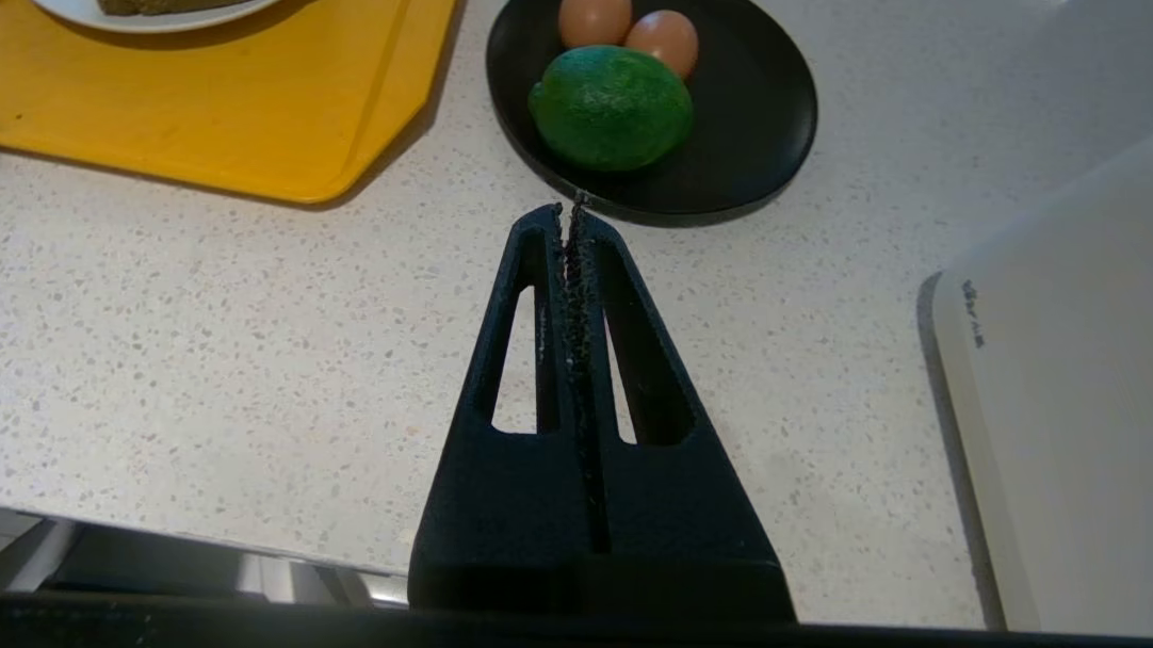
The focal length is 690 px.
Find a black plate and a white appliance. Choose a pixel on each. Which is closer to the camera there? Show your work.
Black plate: at (742, 154), depth ≈ 40.1 cm
White appliance: at (1054, 303), depth ≈ 27.9 cm
Compare the depths: 27.9 < 40.1
Closer to the camera: white appliance
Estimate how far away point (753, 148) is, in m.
0.402
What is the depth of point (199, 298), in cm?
33.6
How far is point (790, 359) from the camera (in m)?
0.354
